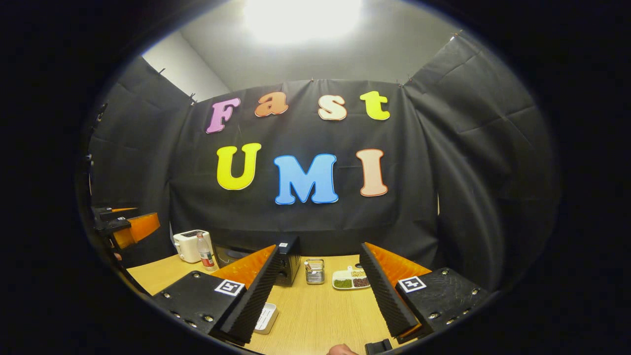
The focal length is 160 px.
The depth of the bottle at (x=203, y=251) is 47.1 centimeters.
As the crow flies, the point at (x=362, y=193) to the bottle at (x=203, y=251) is 84.3 centimeters.
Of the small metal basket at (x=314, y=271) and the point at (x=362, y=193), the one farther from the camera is the point at (x=362, y=193).
